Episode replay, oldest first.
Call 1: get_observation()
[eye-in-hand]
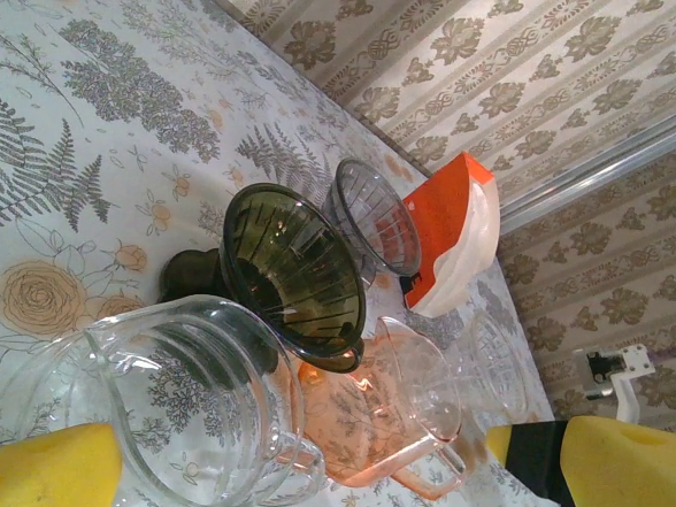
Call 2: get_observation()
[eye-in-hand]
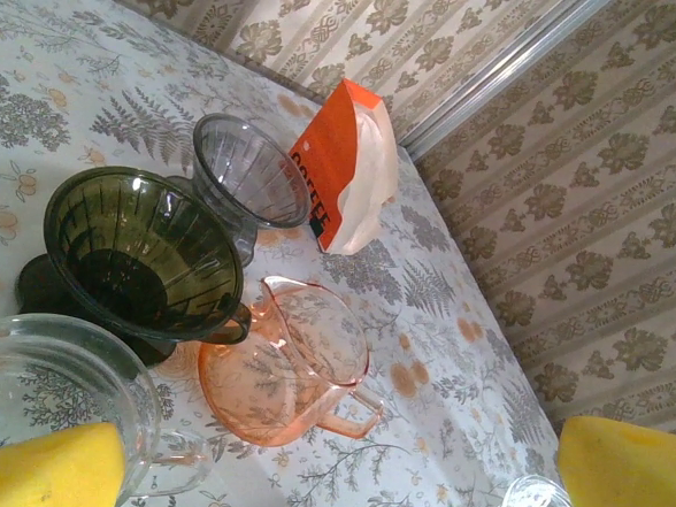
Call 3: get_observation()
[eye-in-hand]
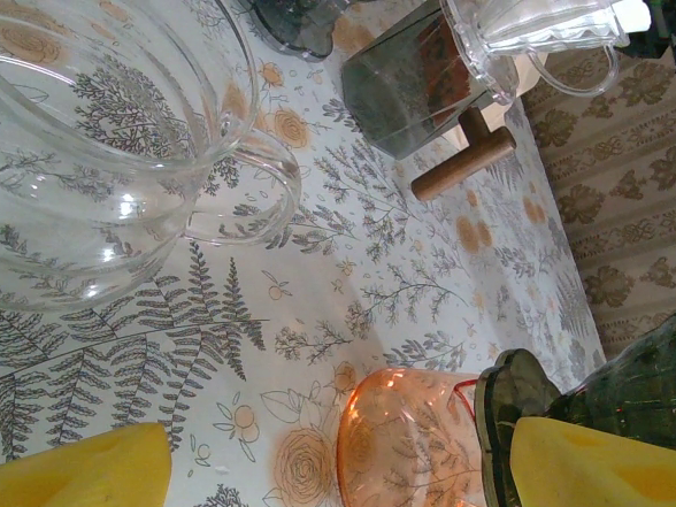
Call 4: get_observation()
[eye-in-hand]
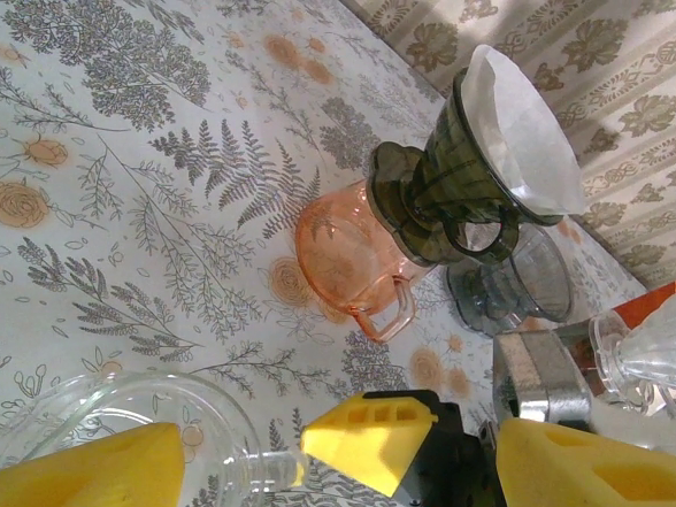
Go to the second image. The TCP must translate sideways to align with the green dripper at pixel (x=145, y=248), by 120 mm to the left.
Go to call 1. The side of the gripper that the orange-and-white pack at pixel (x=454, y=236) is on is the right.
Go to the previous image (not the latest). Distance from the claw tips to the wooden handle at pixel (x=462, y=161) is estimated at 276 mm.
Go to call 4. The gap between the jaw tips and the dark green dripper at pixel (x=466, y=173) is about 182 mm.
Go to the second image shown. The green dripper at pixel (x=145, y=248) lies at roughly 281 mm from the camera.
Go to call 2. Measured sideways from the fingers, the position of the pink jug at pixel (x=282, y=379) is 42 mm to the left.
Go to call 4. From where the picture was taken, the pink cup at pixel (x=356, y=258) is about 386 mm away.
